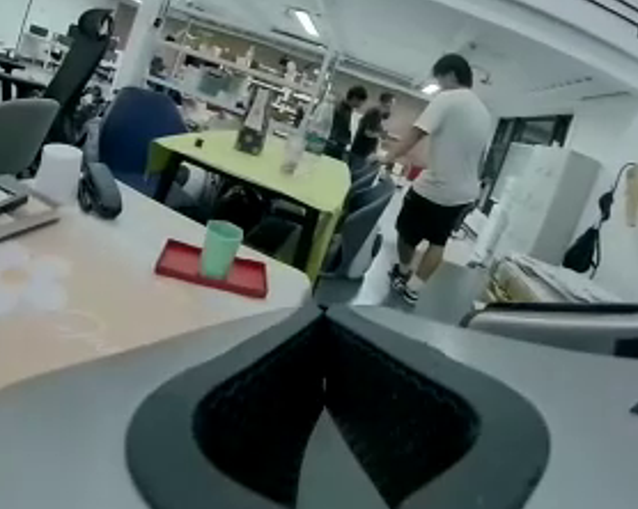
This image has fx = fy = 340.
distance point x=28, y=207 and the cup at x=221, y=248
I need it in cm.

33.8 cm.

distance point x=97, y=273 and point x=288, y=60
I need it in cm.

333.7 cm.

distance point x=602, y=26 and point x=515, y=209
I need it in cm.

243.1 cm.

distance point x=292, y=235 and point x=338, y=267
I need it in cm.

31.7 cm.

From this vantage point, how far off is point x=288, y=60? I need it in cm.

314.6 cm.

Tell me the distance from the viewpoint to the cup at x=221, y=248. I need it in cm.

56.7 cm.

